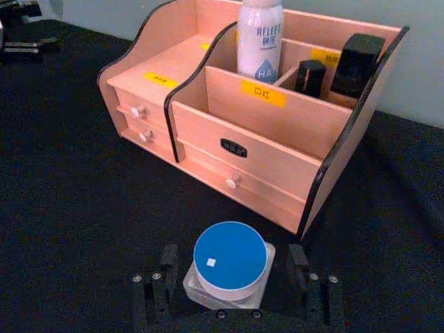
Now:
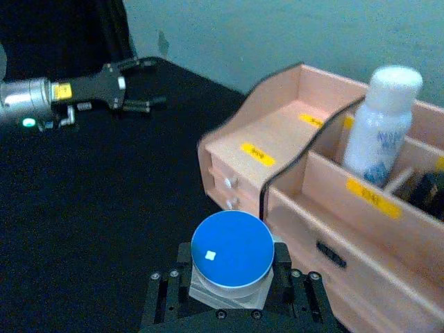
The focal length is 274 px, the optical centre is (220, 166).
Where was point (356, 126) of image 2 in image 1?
[241, 29]
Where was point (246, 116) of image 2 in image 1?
[146, 48]
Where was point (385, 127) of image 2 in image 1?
[263, 23]
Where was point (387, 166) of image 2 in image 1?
[273, 66]
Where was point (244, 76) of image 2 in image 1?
hidden
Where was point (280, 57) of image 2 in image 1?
out of view
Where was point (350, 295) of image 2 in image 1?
[258, 184]
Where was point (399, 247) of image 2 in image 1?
[291, 135]
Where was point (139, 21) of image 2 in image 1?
out of view
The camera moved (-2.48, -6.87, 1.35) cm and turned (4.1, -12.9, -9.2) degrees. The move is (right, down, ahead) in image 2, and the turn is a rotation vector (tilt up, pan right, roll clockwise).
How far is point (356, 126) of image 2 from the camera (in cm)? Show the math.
Match in image 1: (241, 29)
Lens distortion: small
With the camera's turn undone = (241, 29) rotated by (-4.1, 12.9, 9.2) degrees = (324, 56)
Parallax in y = 56 - 126 = -70 px
Pixels from centre = 56 - 166 = -110 px
Depth = (focal length × move down - pixels from centre × move ahead) / parallax = (274 × (-6.87) - (-110) × 1.35) / (-70) = (-1882.38 - (-148.5)) / (-70) = -1733.88 / (-70) = 24.8 cm
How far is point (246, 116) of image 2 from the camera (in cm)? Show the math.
Match in image 1: (146, 48)
Lens distortion: small
With the camera's turn undone = (146, 48) rotated by (-4.1, 12.9, 9.2) degrees = (227, 68)
Parallax in y = 68 - 116 = -48 px
Pixels from centre = 68 - 166 = -98 px
Depth = (focal length × move down - pixels from centre × move ahead) / parallax = (274 × (-6.87) - (-98) × 1.35) / (-48) = (-1882.38 - (-132.3)) / (-48) = -1750.08 / (-48) = 36.5 cm
